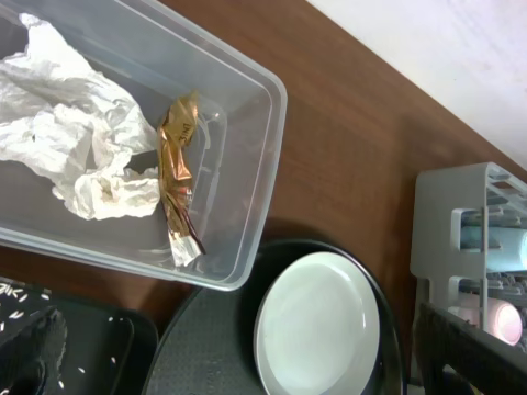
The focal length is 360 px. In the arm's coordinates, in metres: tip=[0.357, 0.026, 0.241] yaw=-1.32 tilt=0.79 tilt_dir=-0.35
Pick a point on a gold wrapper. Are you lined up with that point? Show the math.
Gold wrapper: pixel (179, 125)
Where the gripper would land if lowered vertically: (95, 278)
Offset right in the image ≈ 0.057 m
Offset up in the image ≈ 0.138 m
Image right, in the arm's axes = (cos(yaw), sin(yaw)) = (cos(-1.32), sin(-1.32)) = (0.248, -0.969)
Image up, in the arm's axes = (-sin(yaw), cos(yaw)) = (0.969, 0.248)
Move = offset right × image right + offset up × image up = 0.057 × (0.248, -0.969) + 0.138 × (0.969, 0.248) = (0.148, -0.021) m
New position = tip + move = (0.357, 0.026) + (0.148, -0.021) = (0.505, 0.005) m
Distance to move = √(0.148² + (-0.021)²) = 0.149 m
Lined up (within 0.02 m)? 0.149 ≥ 0.02, so no
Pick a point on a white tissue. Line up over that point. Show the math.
White tissue: pixel (49, 110)
Where the gripper would land if lowered vertically: (95, 278)
Offset right in the image ≈ -0.049 m
Offset up in the image ≈ 0.125 m
Image right, in the arm's axes = (cos(yaw), sin(yaw)) = (cos(-1.32), sin(-1.32)) = (0.248, -0.969)
Image up, in the arm's axes = (-sin(yaw), cos(yaw)) = (0.969, 0.248)
Move = offset right × image right + offset up × image up = -0.049 × (0.248, -0.969) + 0.125 × (0.969, 0.248) = (0.109, 0.078) m
New position = tip + move = (0.357, 0.026) + (0.109, 0.078) = (0.466, 0.104) m
Distance to move = √(0.109² + 0.078²) = 0.134 m
Lined up before the move (within 0.02 m)? 0.134 ≥ 0.02, so no
